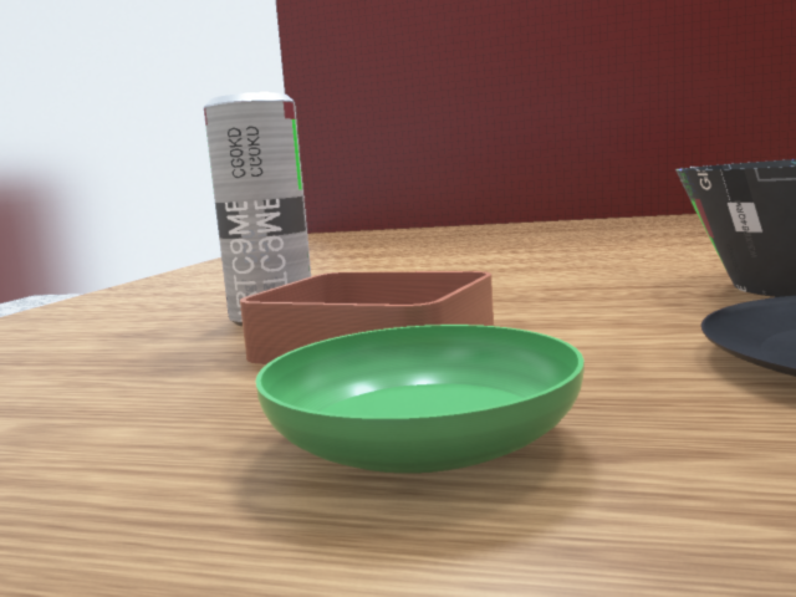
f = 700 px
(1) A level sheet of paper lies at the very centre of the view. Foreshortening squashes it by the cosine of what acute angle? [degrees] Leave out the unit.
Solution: 80
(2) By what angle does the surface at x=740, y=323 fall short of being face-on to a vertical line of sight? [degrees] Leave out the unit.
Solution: 21
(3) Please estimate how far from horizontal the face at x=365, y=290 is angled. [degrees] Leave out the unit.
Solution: 90
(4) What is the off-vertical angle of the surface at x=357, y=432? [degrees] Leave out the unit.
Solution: 8
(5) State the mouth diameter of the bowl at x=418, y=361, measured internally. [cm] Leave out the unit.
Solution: 9.8
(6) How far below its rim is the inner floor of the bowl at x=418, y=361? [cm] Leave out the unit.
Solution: 1.9
